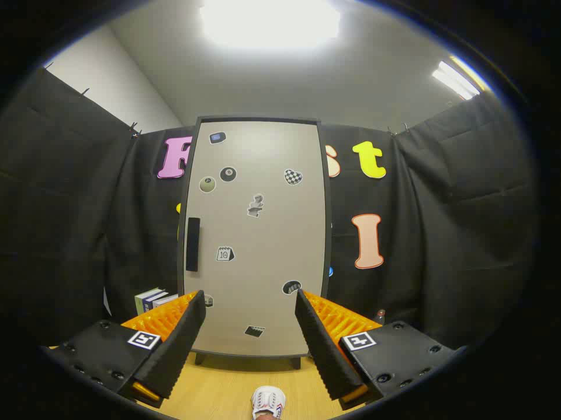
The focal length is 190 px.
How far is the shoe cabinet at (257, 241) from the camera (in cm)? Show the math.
Physical size ≈ 37.3 cm
Edge pixels: (181, 238), (329, 244)
Size in pixels = sqrt((329 - 181)^2 + (244 - 238)^2) = 148 px
Depth = focal length * physical size / size in pixels = 190 * 37.3 / 148 = 47.9 cm
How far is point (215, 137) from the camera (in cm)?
50.2
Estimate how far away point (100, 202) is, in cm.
83.0
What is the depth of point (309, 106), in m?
1.92
